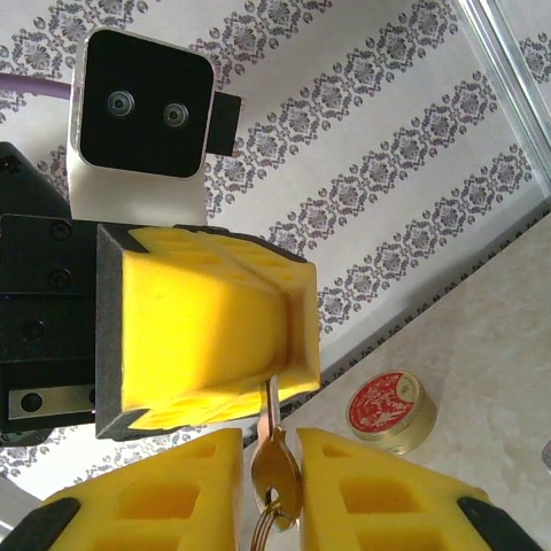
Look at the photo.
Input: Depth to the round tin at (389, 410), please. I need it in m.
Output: 0.506
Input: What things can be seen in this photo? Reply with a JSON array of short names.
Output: ["yellow gripper fingers", "key", "key ring", "round tin with a red and gold lid", "camera module with two lenses", "purple cable", "black mechanical parts", "patterned wall covering", "pale marbled surface"]
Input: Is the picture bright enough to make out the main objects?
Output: Yes, the scene is well lit and the main objects are easy to make out.
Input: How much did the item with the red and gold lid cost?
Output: The photo doesn't show its price, so I can't tell.
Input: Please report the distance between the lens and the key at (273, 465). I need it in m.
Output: 0.089
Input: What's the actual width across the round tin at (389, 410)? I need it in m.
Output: 0.091
